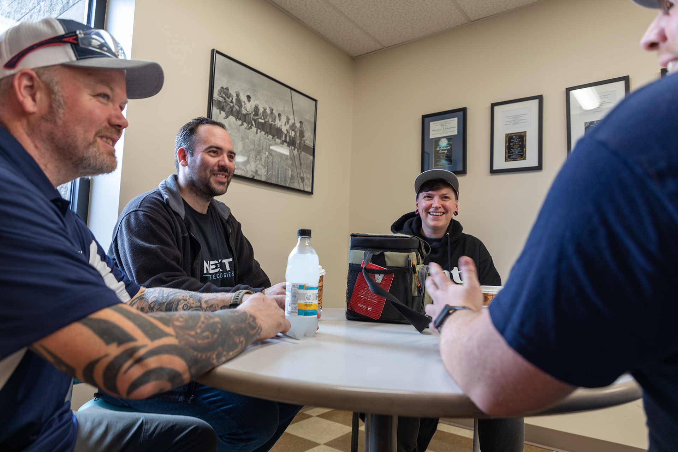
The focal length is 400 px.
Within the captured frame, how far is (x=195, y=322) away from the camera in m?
0.77

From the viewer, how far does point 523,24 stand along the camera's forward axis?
9.23 feet

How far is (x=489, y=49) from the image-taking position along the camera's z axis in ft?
9.64

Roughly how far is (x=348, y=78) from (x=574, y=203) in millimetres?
3445

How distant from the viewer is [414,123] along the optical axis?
3246mm

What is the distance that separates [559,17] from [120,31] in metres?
2.72

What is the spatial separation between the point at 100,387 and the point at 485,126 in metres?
2.86

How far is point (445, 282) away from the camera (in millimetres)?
925

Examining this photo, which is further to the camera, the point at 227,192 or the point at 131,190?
the point at 227,192

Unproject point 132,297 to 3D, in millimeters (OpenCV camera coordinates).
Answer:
(-609, 211, 1169)

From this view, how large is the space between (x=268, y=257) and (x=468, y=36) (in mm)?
2256

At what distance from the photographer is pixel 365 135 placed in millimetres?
3551

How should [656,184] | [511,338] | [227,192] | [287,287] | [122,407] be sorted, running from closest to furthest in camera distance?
1. [656,184]
2. [511,338]
3. [287,287]
4. [122,407]
5. [227,192]

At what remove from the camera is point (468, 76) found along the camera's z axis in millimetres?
3014

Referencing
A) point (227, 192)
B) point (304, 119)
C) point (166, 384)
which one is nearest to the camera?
point (166, 384)

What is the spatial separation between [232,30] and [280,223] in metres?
1.32

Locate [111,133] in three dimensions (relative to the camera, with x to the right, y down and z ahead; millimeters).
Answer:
(-600, -244, 1047)

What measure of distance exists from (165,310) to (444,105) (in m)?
2.64

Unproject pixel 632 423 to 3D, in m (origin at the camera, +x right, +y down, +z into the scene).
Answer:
(1.61, 1.08, 2.17)

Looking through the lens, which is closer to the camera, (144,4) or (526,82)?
(144,4)

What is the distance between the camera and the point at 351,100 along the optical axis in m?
3.67

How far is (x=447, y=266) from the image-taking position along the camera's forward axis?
2.32 m

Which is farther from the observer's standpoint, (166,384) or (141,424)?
(141,424)
